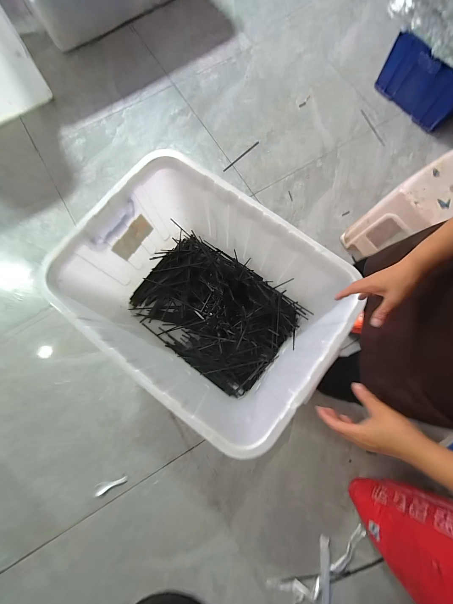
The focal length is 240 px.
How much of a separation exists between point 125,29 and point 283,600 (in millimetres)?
2536

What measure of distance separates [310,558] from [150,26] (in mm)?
2461

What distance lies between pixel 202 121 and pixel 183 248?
0.709 metres

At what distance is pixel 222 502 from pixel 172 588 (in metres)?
0.280

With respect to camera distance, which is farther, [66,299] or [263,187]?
[263,187]

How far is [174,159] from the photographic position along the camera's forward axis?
2.179ft

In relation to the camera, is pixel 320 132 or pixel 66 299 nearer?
pixel 66 299

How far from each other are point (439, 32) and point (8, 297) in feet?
6.718

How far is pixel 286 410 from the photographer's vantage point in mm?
521

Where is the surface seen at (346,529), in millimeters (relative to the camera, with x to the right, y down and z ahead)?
(407, 771, 803)

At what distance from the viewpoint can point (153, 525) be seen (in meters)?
0.825

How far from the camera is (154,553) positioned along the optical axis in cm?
80.3

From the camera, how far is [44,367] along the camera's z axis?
98.2 cm

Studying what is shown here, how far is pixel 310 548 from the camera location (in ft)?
2.655

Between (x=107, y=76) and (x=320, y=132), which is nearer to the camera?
(x=320, y=132)

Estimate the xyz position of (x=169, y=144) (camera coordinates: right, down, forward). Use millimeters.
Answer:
(-272, -745, 1122)

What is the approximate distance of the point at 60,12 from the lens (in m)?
1.107

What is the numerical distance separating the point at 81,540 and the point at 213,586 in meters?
0.469

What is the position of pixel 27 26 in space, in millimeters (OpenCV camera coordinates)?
(-1034, -1430, 1230)

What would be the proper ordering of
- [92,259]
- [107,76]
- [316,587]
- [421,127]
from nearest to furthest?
[92,259] → [316,587] → [421,127] → [107,76]

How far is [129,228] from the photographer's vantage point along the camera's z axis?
75.4 cm

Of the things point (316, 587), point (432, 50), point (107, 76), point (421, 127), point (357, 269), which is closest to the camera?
point (357, 269)

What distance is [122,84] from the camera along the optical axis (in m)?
1.313
